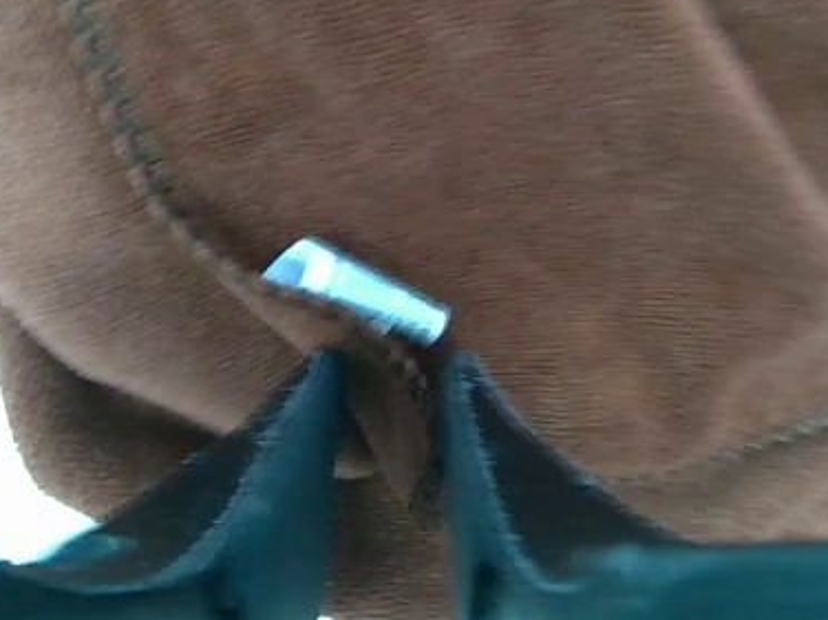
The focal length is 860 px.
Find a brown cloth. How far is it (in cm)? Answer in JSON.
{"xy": [678, 25], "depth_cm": 11.6}
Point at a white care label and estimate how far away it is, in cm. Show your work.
Position in the image: (310, 268)
Opposite edges: (281, 255), (446, 323)
Size in pixels = sqrt((446 - 281)^2 + (323 - 255)^2) = 178 px
Physical size ≈ 2.9 cm
Depth = focal length * physical size / size in pixels = 860 * 2.9 / 178 = 14.0 cm
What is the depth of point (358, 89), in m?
0.120
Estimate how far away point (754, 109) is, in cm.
12.7
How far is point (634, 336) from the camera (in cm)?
14.7
